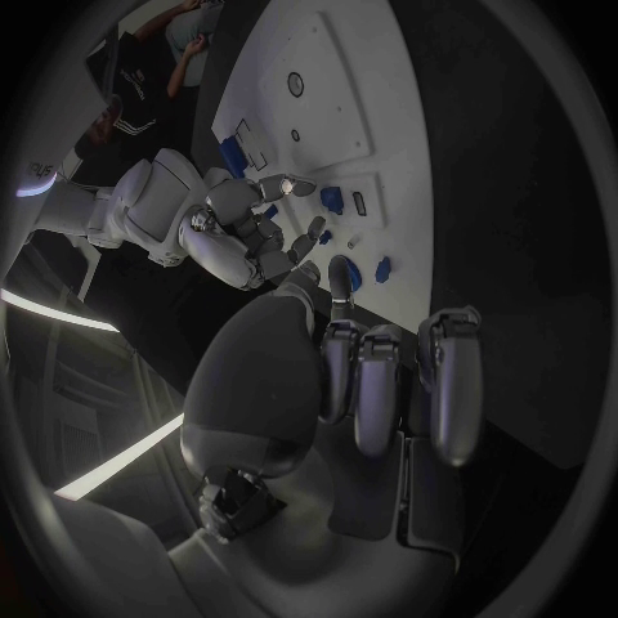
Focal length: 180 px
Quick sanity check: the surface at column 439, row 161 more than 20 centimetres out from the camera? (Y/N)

N

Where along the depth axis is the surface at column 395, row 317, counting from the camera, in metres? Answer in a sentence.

Looking through the camera, the surface at column 395, row 317 is about 0.272 metres away.

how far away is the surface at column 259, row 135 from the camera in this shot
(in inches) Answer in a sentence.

The depth of the surface at column 259, row 135 is 7.6 inches.

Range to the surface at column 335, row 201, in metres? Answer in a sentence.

From the viewpoint of this photo, the surface at column 335, row 201 is 0.181 metres away.

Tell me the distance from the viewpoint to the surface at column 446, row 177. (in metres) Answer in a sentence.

Relative to the camera, the surface at column 446, row 177 sits at a depth of 0.101 metres.

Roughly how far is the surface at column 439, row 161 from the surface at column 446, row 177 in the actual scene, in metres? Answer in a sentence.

distance from the surface at column 439, row 161 to the surface at column 446, row 177 is roughly 0.012 metres

